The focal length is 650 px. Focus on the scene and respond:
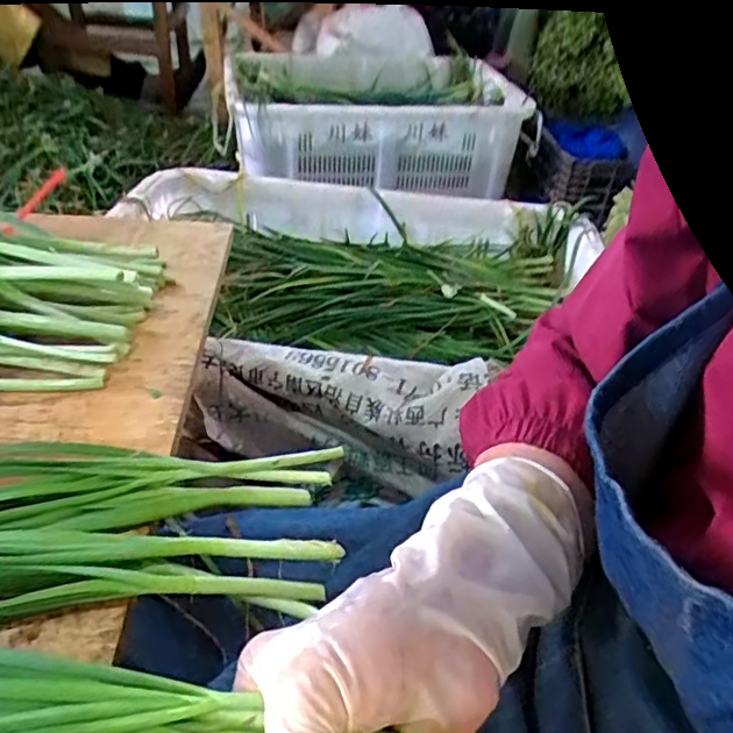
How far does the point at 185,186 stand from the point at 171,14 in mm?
1145

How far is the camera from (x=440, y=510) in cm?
26.9

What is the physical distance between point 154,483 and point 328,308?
562 mm

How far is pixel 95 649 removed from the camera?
0.837 ft

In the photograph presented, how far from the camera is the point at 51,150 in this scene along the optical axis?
1407mm

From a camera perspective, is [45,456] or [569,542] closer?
[569,542]

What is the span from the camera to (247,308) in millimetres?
863

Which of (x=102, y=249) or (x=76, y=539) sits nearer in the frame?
(x=76, y=539)

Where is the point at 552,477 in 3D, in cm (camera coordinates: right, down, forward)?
(8.0, 4.8, 28.0)

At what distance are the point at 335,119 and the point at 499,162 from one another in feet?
1.25

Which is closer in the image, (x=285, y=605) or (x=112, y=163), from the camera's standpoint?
(x=285, y=605)

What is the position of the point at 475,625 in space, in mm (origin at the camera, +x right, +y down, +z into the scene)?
(37, 89, 223)

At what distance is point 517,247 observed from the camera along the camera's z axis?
966 millimetres

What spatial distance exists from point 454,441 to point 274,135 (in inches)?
33.17

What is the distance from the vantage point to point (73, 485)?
1.000ft

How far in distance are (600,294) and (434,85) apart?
1365 millimetres

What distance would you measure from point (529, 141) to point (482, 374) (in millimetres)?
975

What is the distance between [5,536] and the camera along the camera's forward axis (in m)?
0.27

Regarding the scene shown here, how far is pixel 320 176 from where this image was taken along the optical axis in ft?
4.26

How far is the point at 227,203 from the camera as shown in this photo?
971 millimetres

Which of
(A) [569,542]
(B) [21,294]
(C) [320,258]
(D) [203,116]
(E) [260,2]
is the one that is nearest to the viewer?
(A) [569,542]

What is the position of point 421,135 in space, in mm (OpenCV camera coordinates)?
(110, -460, 1295)

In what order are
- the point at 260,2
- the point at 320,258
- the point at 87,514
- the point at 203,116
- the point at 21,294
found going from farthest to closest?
the point at 260,2, the point at 203,116, the point at 320,258, the point at 21,294, the point at 87,514
